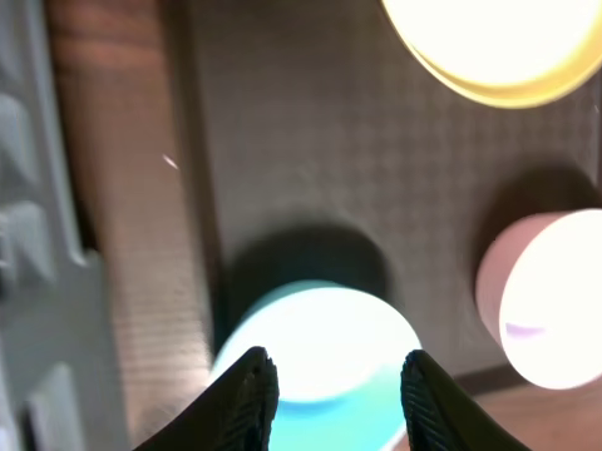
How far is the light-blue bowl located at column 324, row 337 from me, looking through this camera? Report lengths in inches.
About 10.5 inches from the camera.
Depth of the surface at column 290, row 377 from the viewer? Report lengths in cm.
Depth: 26.9 centimeters.
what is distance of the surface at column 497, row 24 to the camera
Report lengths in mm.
Around 244 millimeters.
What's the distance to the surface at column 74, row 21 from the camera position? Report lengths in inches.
Maybe 8.3 inches.
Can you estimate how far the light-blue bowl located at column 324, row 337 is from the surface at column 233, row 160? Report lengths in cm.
Roughly 12.6 centimeters in a straight line.
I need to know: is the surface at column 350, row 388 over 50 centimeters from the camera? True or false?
False
